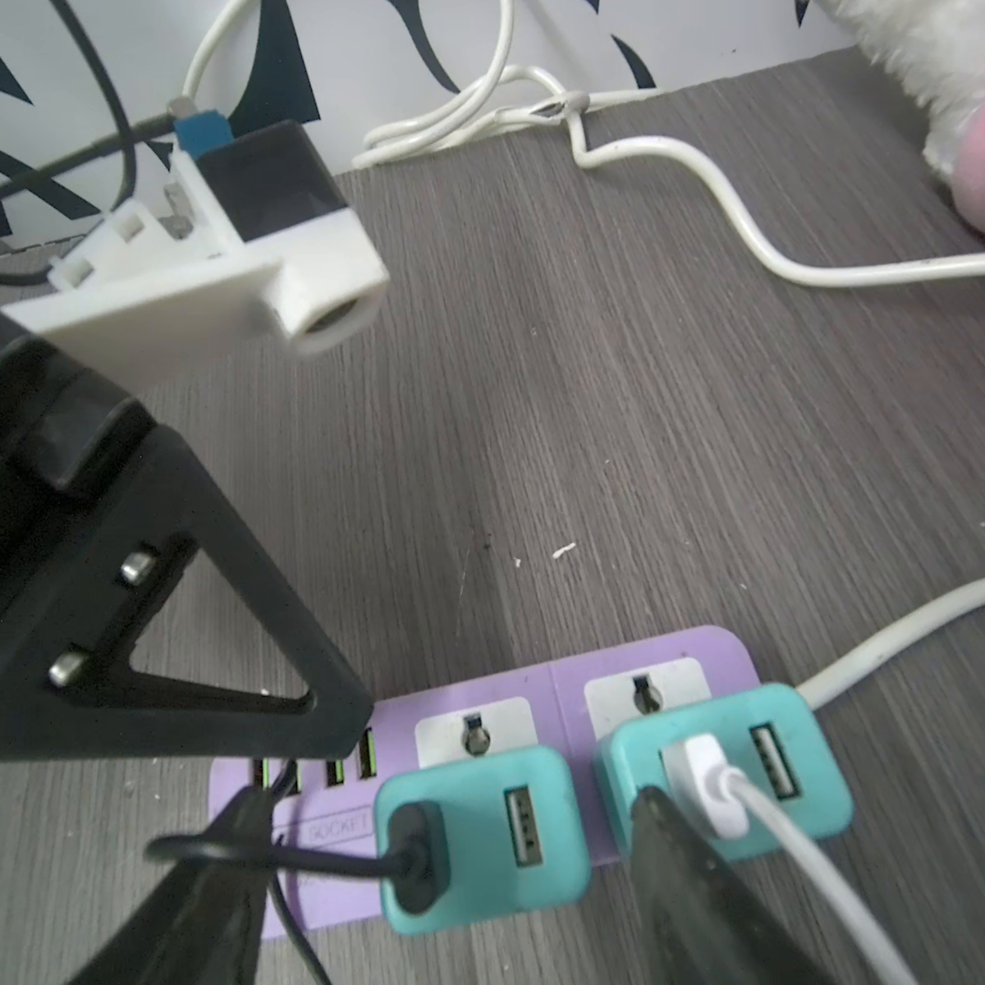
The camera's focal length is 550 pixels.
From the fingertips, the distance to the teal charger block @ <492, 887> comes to 0.9 inches.
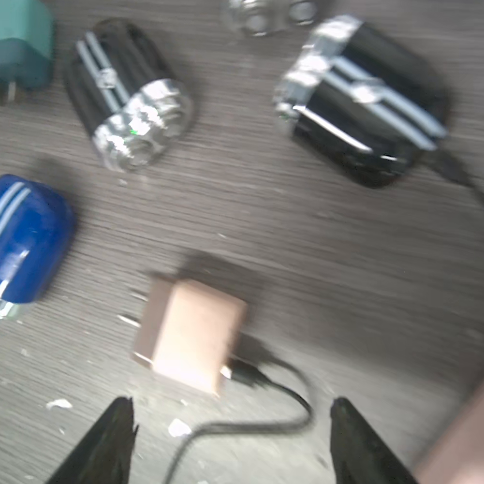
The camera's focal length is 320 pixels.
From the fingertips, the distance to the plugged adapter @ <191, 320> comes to 2.1 inches.
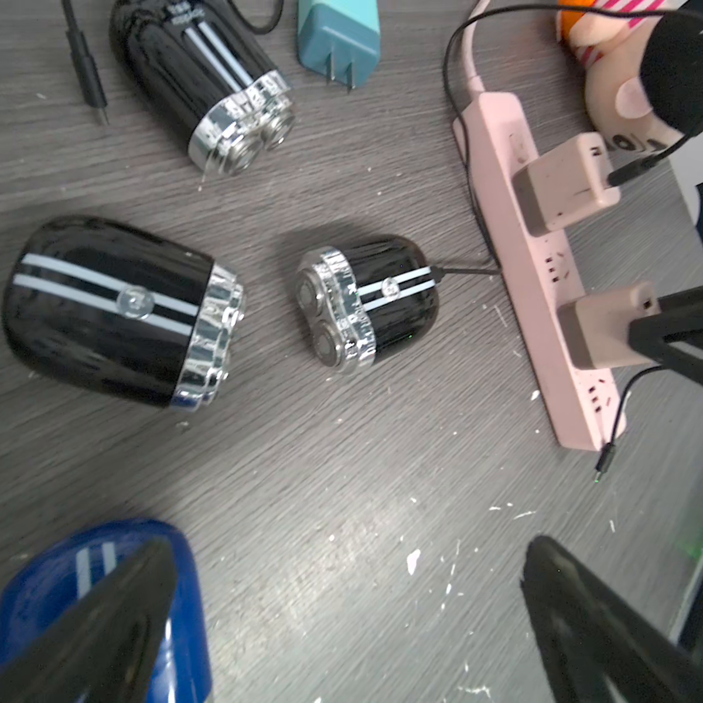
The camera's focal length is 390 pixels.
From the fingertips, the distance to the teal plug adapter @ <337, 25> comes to 8.9 inches.
